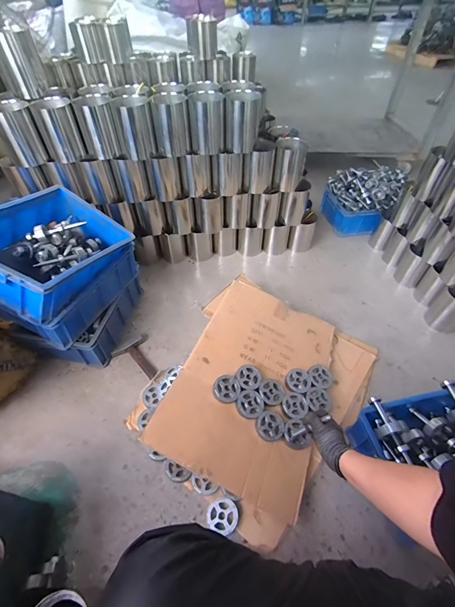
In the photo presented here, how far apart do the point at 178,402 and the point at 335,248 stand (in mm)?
1116

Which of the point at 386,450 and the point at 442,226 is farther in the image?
the point at 442,226

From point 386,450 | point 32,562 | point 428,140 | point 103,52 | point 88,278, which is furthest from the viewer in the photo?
point 428,140

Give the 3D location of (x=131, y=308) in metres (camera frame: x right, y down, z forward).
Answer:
(-0.383, 0.020, 1.199)

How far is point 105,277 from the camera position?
95.9cm

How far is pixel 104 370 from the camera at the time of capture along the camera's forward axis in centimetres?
103.4

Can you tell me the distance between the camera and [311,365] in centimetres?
98.9

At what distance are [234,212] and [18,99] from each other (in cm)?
83.4

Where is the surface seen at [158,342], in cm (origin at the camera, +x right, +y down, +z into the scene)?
(-25.8, 14.4, 111.1)

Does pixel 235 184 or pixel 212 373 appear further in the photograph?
pixel 235 184

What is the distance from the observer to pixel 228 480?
0.740 meters

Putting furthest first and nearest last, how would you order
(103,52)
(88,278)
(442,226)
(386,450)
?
(442,226)
(103,52)
(88,278)
(386,450)

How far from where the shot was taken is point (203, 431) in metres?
0.791

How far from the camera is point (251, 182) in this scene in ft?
3.966

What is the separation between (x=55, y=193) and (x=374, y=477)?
1178mm

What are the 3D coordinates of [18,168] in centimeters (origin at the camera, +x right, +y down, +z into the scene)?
(-72.8, -46.9, 104.0)

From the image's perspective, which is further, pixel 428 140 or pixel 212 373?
pixel 428 140

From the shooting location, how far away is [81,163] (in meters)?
1.076

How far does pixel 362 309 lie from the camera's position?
1245mm

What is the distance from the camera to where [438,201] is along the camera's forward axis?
1136mm

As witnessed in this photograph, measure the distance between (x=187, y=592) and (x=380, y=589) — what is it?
0.903 ft

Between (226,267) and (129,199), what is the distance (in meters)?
0.547

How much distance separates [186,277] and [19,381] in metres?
0.770
